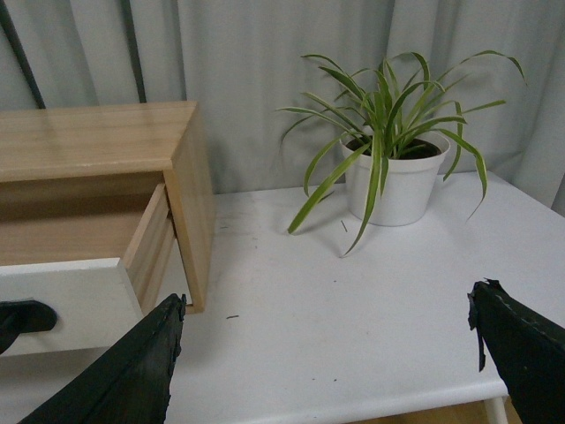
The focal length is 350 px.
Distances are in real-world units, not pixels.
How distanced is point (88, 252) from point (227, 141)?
355 mm

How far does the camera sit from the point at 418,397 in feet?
1.136

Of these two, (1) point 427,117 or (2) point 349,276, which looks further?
(1) point 427,117

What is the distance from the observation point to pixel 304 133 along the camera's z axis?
0.662 metres

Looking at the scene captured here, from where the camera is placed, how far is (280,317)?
1.446 ft

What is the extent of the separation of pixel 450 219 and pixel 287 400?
430 mm

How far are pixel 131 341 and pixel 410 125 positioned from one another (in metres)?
0.575

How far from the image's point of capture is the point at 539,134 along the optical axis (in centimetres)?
66.2

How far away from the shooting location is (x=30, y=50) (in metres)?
0.531

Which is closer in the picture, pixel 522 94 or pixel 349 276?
pixel 349 276

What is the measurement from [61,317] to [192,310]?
234 millimetres

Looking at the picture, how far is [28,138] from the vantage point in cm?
41.3

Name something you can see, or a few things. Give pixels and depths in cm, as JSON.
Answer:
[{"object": "white pot", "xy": [394, 182], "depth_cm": 54.7}]

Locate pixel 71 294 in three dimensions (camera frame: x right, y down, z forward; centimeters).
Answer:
(-12.7, 4.7, 21.1)

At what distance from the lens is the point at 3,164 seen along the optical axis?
0.342 meters

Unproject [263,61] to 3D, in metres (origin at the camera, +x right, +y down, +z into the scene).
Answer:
(-0.032, -0.258, 0.584)

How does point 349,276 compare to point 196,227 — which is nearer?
point 196,227

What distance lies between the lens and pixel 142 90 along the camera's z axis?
1.948 ft
